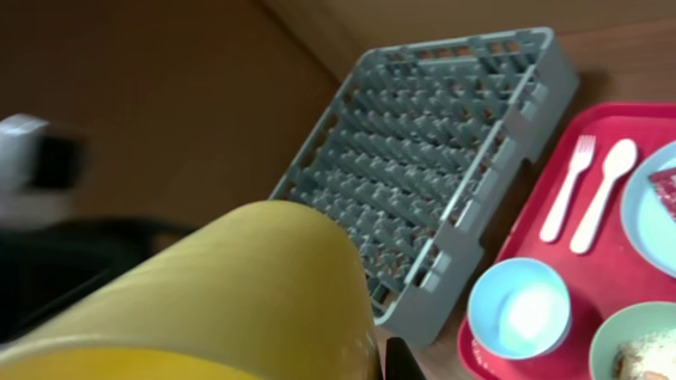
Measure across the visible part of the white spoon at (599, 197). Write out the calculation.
True span ~ 15.8 cm
Opposite edges: (572, 250), (631, 140)
Apparent span = sqrt((631 - 572)**2 + (250 - 140)**2) = 125 px
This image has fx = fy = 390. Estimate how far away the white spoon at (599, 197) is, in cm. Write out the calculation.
Distance from the camera = focal length * true span / apparent span = 390 * 15.8 / 125 = 49.3 cm
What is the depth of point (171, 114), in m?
0.837
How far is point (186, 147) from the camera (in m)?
0.867
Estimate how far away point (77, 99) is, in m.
0.738
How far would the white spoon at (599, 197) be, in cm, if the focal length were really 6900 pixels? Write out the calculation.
Distance from the camera = focal length * true span / apparent span = 6900 * 15.8 / 125 = 872.2 cm
